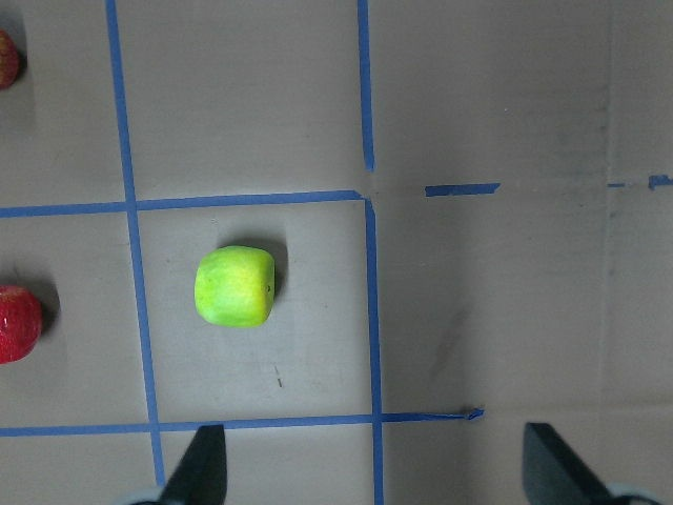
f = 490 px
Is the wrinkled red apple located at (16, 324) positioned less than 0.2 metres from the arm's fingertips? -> No.
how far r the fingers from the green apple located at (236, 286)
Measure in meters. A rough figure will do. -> Roughly 0.29 metres.
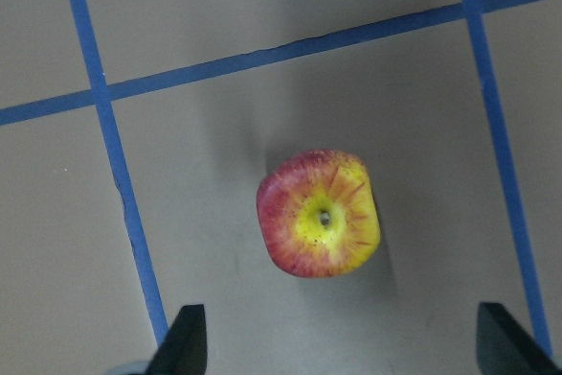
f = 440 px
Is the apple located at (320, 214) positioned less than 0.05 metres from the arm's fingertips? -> No.
